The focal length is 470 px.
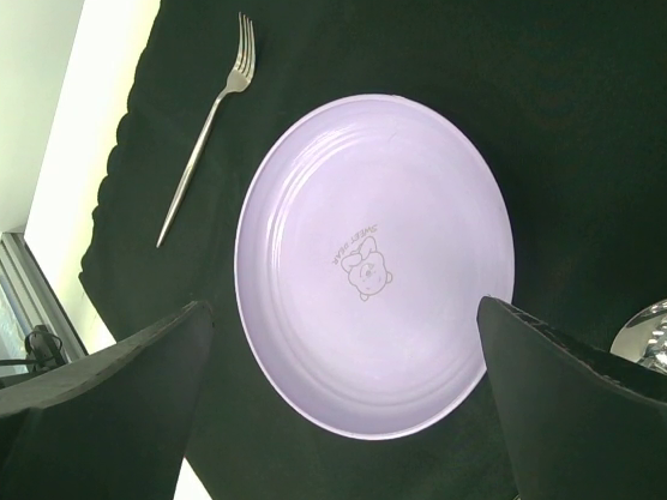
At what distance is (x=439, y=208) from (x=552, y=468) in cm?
17.7

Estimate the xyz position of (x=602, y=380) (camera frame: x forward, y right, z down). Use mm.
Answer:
(80, 47, 23)

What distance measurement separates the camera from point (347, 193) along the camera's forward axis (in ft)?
0.99

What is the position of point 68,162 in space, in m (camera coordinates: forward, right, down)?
(0.604, -0.337, -0.112)

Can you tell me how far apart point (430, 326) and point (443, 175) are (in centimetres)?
8.4

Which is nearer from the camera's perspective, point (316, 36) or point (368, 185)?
point (368, 185)

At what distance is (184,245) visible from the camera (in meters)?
0.42

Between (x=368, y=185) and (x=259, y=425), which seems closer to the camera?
(x=368, y=185)

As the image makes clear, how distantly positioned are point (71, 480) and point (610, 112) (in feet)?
0.78

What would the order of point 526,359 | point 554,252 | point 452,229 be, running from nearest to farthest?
point 526,359 < point 554,252 < point 452,229

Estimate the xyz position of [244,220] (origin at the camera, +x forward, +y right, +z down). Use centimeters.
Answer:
(33.3, -6.3, -2.1)

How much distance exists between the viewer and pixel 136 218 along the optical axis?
483 mm

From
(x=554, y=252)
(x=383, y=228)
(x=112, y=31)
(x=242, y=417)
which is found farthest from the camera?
(x=112, y=31)

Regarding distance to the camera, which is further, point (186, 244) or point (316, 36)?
point (186, 244)

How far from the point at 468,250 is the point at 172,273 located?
292 mm

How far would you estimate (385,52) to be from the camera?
29.0 centimetres

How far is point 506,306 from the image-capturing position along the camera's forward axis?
130mm

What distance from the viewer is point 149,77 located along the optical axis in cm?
47.5

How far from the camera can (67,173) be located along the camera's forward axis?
1.988 feet

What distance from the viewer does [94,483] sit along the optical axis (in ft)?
0.27

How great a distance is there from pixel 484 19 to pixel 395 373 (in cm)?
20.3

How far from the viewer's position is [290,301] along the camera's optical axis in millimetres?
329

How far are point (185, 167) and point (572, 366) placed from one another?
39.6 cm
